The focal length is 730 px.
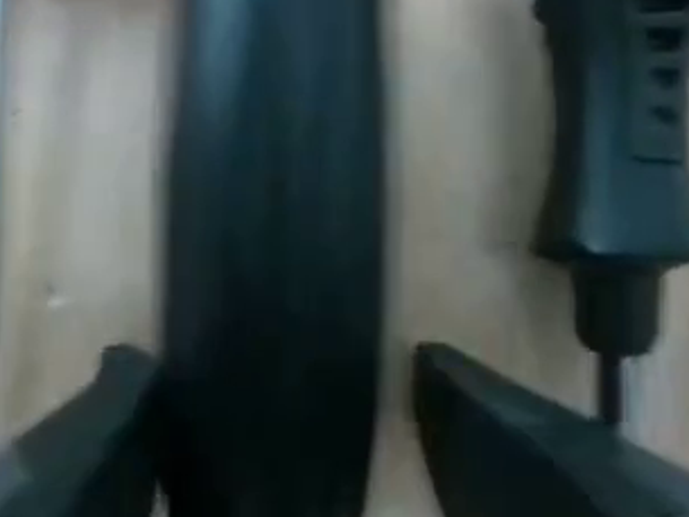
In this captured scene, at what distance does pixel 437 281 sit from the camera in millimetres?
98

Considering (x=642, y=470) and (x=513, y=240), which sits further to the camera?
(x=513, y=240)

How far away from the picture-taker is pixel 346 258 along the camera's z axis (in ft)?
0.28

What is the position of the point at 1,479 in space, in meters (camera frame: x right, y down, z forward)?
(-0.031, 0.020, 0.062)

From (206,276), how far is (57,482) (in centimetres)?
2.8

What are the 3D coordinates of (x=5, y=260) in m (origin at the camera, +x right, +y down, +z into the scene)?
(-0.044, 0.000, 0.091)

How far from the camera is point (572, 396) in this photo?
0.332ft

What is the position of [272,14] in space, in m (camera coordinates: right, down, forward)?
(-0.008, -0.027, 0.080)

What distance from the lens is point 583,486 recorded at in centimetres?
7.0

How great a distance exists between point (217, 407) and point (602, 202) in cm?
4.9

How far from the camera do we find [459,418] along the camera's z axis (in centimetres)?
9.3

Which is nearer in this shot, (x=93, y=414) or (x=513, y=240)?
(x=93, y=414)

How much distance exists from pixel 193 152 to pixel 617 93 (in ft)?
0.15

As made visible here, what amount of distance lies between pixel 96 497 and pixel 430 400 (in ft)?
0.16

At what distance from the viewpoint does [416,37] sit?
9.5cm

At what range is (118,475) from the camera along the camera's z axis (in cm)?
7.3

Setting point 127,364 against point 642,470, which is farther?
point 127,364

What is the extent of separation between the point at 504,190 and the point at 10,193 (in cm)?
6.4

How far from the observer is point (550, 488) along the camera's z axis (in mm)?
75

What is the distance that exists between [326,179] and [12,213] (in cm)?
4.2

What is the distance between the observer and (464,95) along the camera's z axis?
0.10 m
